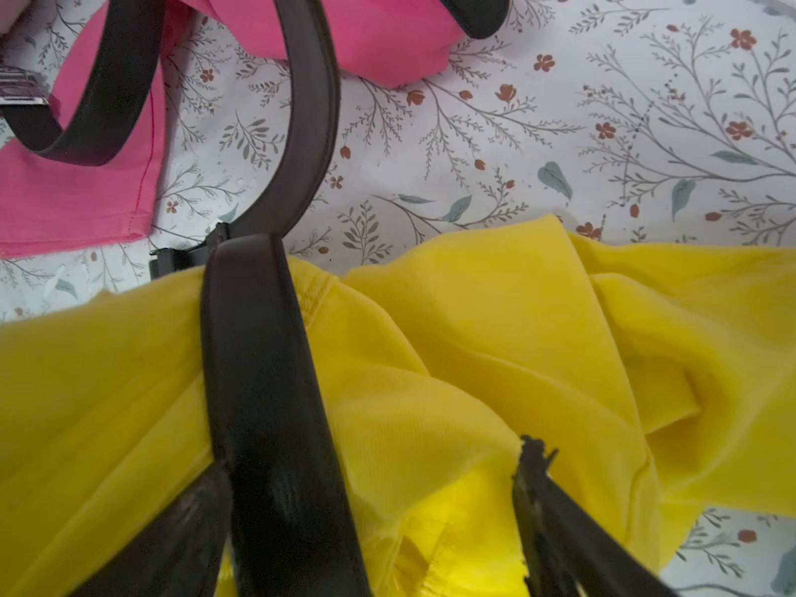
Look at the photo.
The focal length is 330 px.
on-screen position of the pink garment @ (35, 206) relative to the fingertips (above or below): Above.
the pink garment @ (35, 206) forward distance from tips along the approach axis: 0.233 m.
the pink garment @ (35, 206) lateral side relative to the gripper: Left.
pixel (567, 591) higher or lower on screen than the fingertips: Lower.
